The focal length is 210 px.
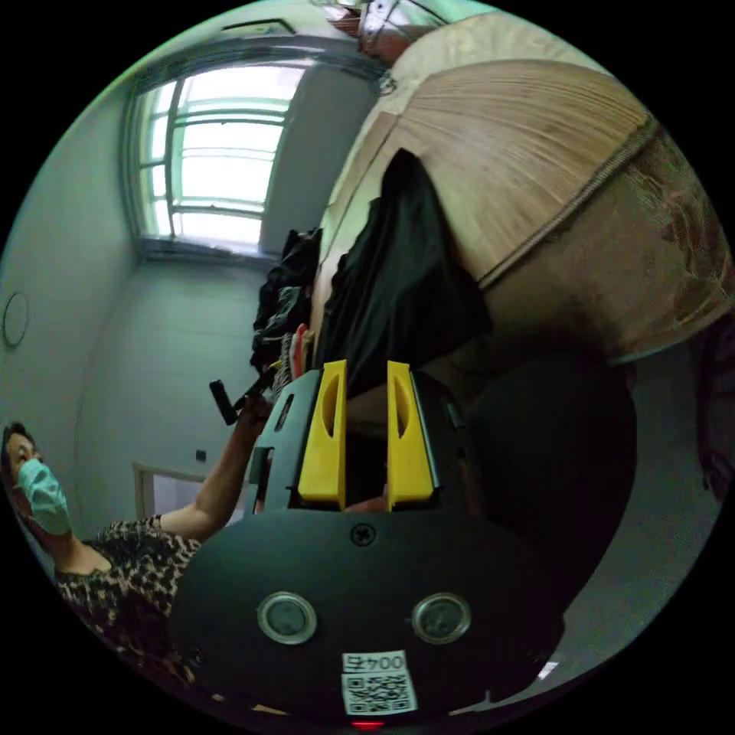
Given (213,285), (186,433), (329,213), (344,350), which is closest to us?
(344,350)

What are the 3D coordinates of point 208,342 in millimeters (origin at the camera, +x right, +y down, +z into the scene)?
(-2368, -438, 2570)

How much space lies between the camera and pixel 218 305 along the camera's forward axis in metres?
2.76

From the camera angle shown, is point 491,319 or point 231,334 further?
point 231,334

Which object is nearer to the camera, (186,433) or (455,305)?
(455,305)

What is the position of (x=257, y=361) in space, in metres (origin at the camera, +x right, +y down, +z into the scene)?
(-1.017, -0.099, 1.758)

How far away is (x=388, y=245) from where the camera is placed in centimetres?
37.1

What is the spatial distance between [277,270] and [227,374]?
187.2cm

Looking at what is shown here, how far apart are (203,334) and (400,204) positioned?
3.36 metres

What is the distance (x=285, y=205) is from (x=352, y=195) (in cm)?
243.4

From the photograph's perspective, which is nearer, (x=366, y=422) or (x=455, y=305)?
(x=455, y=305)

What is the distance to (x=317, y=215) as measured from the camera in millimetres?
2547

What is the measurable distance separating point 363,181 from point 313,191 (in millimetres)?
2307

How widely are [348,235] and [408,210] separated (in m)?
0.52

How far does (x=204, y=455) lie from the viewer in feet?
7.36

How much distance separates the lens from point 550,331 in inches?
6.44

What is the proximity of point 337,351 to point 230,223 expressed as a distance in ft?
12.27

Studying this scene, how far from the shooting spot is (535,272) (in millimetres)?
142

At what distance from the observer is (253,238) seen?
2.89 meters

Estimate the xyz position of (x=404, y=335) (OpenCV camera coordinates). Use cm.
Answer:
(4.4, -4.8, 27.3)

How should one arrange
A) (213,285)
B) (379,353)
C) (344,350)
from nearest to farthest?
(379,353) < (344,350) < (213,285)

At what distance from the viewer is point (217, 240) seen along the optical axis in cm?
268.4

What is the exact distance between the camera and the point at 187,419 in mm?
2226
